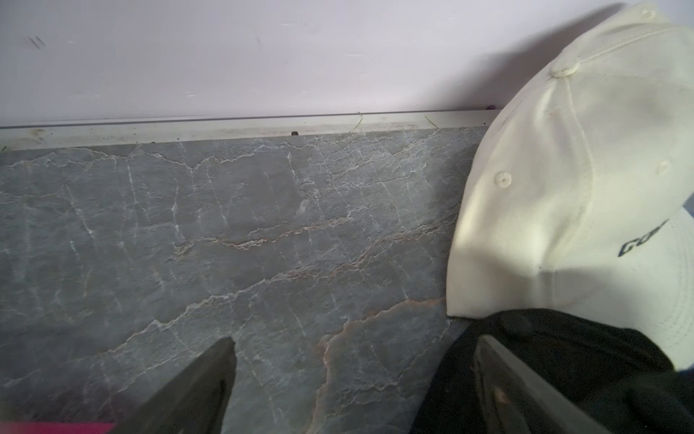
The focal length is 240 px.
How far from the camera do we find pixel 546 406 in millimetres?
63

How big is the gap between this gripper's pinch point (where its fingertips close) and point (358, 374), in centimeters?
6.1

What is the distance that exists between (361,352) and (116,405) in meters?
0.126

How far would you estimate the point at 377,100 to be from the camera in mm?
208

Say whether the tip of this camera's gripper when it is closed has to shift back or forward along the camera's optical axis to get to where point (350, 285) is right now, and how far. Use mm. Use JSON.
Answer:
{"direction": "forward", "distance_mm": 61}

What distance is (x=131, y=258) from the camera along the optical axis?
0.140 metres

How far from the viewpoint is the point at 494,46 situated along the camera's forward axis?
0.181m

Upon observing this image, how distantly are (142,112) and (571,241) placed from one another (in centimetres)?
28.2

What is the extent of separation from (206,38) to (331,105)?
0.093m

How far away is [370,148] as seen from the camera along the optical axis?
0.188 metres

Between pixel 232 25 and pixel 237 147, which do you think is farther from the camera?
pixel 237 147

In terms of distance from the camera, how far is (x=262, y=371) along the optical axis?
0.135 m

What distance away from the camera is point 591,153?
0.393ft

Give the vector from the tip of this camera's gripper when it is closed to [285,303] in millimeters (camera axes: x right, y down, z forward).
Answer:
(-39, 0, 52)

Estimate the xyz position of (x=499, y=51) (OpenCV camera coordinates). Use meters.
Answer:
(0.115, -0.116, 0.186)

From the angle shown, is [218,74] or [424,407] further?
[218,74]

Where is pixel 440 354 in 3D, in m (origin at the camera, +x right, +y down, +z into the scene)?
(0.057, 0.083, 0.154)

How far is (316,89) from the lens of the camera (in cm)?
18.6

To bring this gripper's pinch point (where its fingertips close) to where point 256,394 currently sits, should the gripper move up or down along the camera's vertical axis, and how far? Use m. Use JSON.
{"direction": "down", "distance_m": 0.041}

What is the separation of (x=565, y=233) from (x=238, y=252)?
185 mm

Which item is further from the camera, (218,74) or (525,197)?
(218,74)

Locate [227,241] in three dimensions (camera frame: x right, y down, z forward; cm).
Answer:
(-7.6, 1.6, 15.1)

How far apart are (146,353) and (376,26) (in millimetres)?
220

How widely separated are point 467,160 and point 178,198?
0.694ft

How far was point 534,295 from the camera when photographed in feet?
0.499
